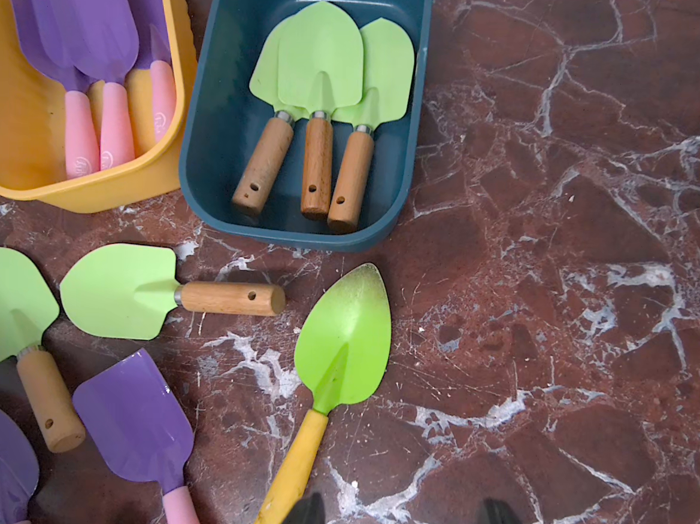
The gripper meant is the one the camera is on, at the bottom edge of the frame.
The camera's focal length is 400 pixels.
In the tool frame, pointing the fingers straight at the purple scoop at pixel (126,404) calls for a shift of 8 inches to the left and 5 inches down.
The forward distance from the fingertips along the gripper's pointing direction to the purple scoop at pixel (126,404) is 7 inches.
